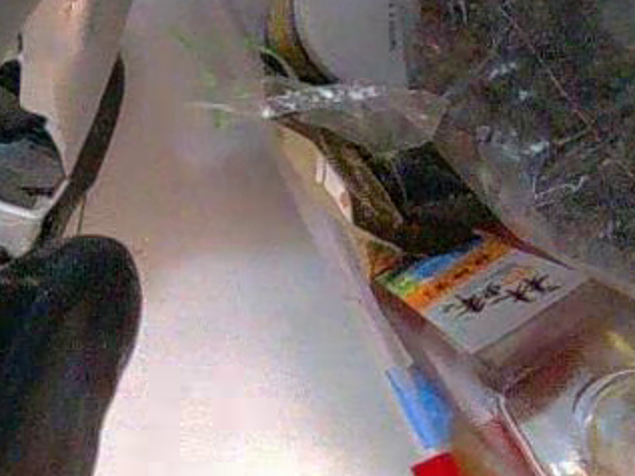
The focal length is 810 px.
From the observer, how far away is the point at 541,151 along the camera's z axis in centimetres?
28.7

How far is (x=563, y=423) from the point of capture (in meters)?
0.258

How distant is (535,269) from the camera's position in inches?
11.76

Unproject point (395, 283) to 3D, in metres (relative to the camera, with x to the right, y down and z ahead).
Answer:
(0.031, 0.018, 0.335)

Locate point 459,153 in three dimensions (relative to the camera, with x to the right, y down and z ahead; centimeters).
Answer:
(5.3, -3.2, 31.1)

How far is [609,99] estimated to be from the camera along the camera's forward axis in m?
0.283

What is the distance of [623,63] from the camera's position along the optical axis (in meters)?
0.289

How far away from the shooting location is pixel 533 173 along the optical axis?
28.9 centimetres

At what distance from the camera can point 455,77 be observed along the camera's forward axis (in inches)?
12.15

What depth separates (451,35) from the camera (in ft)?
1.014

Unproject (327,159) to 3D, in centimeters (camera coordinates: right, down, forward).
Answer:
(0.4, -3.4, 34.7)

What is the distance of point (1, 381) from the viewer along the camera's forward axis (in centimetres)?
6.6

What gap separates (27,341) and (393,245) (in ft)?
0.920
